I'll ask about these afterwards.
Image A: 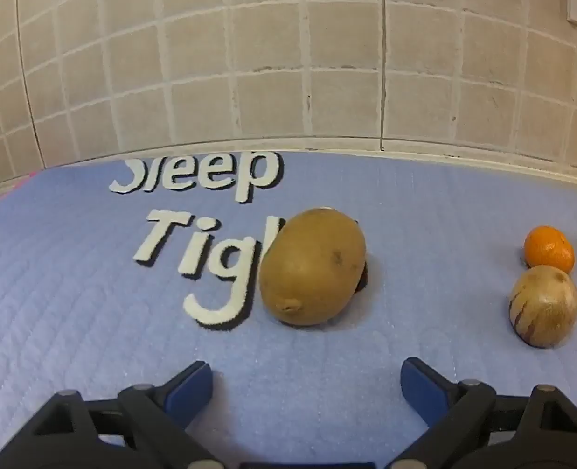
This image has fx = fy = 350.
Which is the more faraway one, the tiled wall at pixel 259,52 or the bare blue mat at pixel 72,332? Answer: The tiled wall.
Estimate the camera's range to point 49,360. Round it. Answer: 14 centimetres.
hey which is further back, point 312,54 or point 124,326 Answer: Point 312,54.
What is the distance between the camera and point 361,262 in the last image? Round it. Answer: 17 centimetres.
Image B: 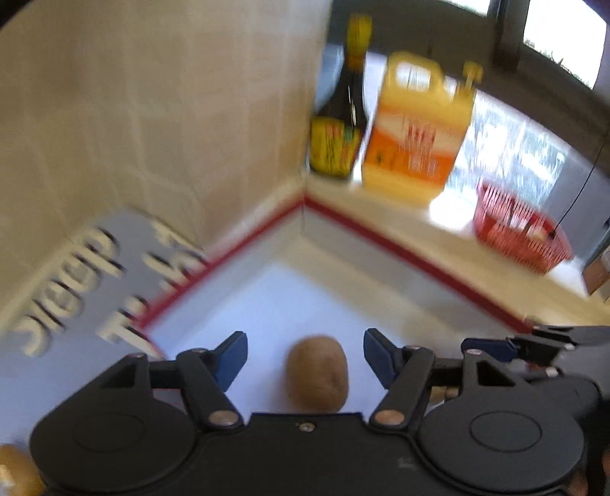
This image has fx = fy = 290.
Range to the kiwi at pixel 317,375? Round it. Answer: 22 centimetres.
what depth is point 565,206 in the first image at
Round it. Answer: 27 centimetres.
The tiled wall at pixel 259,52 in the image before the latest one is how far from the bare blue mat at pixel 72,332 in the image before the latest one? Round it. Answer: 29 centimetres.
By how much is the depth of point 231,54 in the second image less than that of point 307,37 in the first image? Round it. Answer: 11 centimetres.
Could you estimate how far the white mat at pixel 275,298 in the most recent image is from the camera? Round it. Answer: 33 centimetres.
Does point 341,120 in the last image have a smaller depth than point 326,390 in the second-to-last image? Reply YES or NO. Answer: NO.
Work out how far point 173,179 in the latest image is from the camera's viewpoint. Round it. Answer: 23 centimetres.
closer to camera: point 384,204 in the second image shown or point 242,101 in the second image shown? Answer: Point 242,101 in the second image shown.
